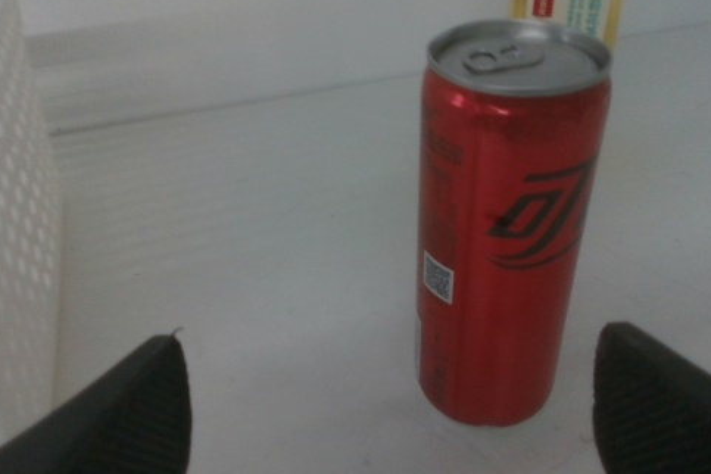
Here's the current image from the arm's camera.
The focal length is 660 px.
**How far forward is the can at pixel (511, 224), measured from the fingertips along where the gripper points in meters? Round it.**
0.08 m.

**how much to nudge the hand left or right for the can at pixel (511, 224)
Measure in meters. Round it.**
It's 0.04 m to the right.

